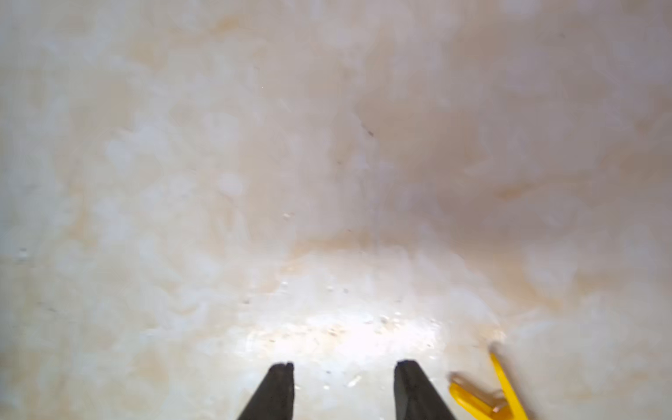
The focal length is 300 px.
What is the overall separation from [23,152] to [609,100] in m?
0.358

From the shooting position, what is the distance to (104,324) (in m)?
0.207

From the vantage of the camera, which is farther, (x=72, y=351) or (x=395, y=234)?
(x=72, y=351)

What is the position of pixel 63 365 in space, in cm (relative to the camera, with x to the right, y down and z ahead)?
(-20.0, 10.6, 21.6)

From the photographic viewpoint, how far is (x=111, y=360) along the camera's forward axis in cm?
20.8

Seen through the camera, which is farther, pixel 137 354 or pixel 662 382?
pixel 137 354

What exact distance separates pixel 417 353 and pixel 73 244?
239 millimetres

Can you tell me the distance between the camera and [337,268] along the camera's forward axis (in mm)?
174

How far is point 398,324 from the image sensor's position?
0.558 feet

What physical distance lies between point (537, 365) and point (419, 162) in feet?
0.398

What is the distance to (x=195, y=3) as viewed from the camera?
17.9 centimetres

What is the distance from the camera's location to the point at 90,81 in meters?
0.196

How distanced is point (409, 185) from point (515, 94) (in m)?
0.067

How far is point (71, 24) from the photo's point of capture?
0.641 ft

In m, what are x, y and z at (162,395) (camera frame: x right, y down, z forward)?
(-0.120, 0.120, 0.203)

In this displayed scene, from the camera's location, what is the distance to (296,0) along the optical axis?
169mm

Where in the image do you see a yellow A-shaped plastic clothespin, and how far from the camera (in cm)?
(504, 410), 15.9 cm

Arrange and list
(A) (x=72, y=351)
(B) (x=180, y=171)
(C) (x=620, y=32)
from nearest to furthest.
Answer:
(C) (x=620, y=32) < (B) (x=180, y=171) < (A) (x=72, y=351)
